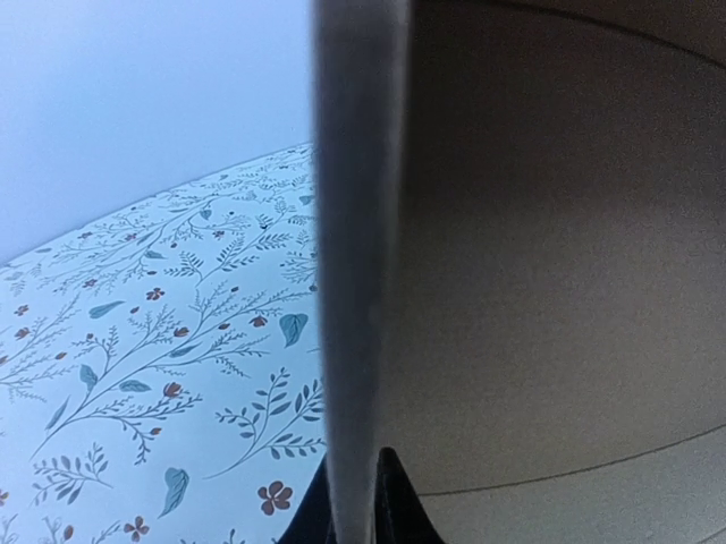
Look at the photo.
1. How much distance separates the camera from pixel x=127, y=203? In inches, please. Digits only.
17.8
2. What's the depth of pixel x=262, y=447 in this frame? In inches, please. Digits only.
6.8
3. Estimate how far from the lens pixel x=658, y=438 is. In inches, please. Digits only.
5.2
4. How far is pixel x=262, y=447 from pixel x=127, y=203? In inches, please. Digits only.
16.6
5. Could you work out the distance between pixel x=503, y=271 and pixel x=643, y=509? In inches, please. Digits only.
6.2
6. hey which is further back, pixel x=643, y=509 or pixel x=503, y=271
pixel x=643, y=509
